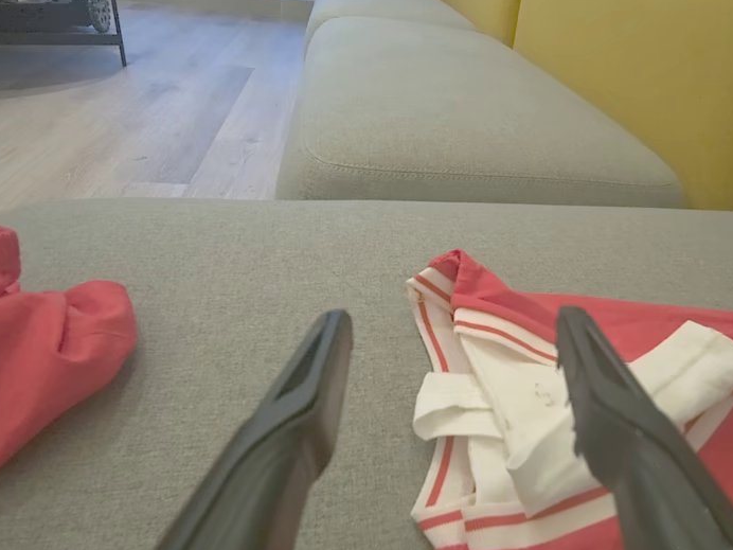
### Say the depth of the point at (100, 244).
38.4 cm

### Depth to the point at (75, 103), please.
177.6 cm

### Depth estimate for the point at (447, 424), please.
22.3 cm

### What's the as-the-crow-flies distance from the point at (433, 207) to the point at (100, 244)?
25.7 cm

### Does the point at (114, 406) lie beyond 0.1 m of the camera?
yes

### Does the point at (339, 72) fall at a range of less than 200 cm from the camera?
yes

